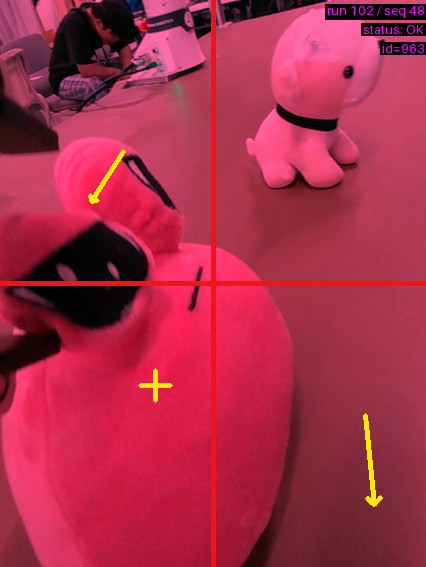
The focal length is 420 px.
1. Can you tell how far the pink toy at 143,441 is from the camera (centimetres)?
15.7 cm
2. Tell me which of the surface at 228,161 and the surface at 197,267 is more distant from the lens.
The surface at 228,161
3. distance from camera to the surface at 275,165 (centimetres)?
49.5 cm
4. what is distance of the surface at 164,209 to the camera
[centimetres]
17.3 cm
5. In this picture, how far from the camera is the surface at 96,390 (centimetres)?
15.7 cm
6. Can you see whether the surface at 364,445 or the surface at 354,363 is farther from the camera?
The surface at 354,363
